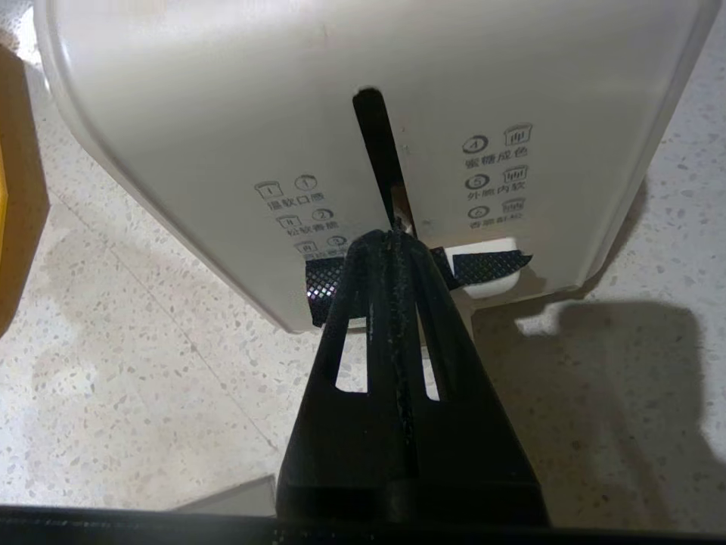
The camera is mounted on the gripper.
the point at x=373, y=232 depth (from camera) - 5.0 inches
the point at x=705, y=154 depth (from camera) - 8.8 inches
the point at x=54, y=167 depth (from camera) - 11.7 inches
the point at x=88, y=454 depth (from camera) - 9.0 inches
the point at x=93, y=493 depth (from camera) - 8.7 inches
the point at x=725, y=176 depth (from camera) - 8.6 inches
